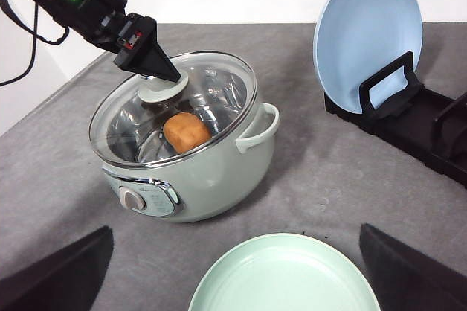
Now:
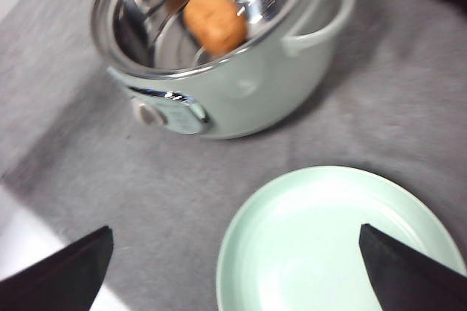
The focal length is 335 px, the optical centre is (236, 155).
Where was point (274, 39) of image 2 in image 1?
[229, 140]
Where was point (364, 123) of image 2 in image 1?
[300, 204]
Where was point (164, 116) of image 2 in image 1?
[144, 200]
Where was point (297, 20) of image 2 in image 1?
[246, 128]
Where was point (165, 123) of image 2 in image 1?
[144, 207]
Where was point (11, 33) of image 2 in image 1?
[3, 150]
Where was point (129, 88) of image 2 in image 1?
[118, 178]
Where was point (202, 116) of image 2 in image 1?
[175, 198]
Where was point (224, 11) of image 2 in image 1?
[191, 126]
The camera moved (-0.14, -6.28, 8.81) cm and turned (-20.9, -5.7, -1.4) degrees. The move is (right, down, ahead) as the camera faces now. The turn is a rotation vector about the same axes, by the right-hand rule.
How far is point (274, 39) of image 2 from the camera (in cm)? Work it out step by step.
Same point in image 1: (229, 140)
Lens distortion: small
Without the rotation = (229, 140) rotated by (20.9, 5.7, 1.4) degrees = (266, 9)
Shift in y = 9 − 39 = -30 px
Pixels from centre = 9 − 155 = -146 px
Depth = (focal length × move down − pixels from centre × move ahead) ÷ shift = (335 × (-6.28) − (-146) × 8.81) ÷ (-30) = (-2103.8 − (-1286.26)) ÷ (-30) = -817.54 ÷ (-30) = 27.3 cm
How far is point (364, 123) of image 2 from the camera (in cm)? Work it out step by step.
Same point in image 1: (300, 204)
Lens distortion: small
Without the rotation = (300, 204) rotated by (20.9, 5.7, 1.4) degrees = (337, 82)
Shift in y = 82 − 123 = -41 px
Pixels from centre = 82 − 155 = -73 px
Depth = (focal length × move down − pixels from centre × move ahead) ÷ shift = (335 × (-6.28) − (-73) × 8.81) ÷ (-41) = (-2103.8 − (-643.13)) ÷ (-41) = -1460.67 ÷ (-41) = 35.6 cm
